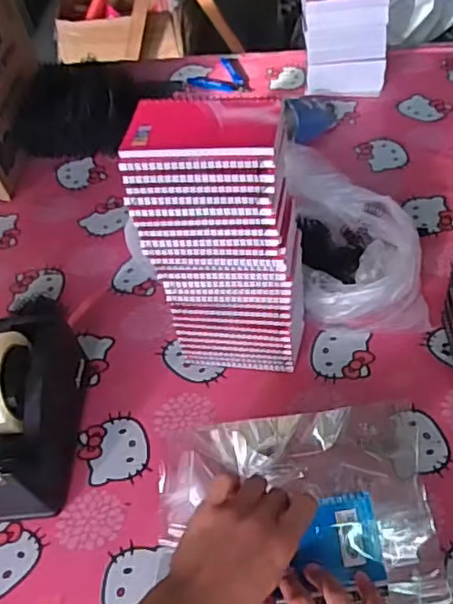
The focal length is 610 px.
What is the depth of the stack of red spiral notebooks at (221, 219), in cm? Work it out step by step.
Opposite edges: (195, 101), (232, 368)
Actual size ≈ 28.1 cm
Size in pixels = √((232 − 195)² + (368 − 101)²) = 270 px
Distance from the camera = focal length × actual size / size in pixels = 610 × 28.1 / 270 = 63.5 cm
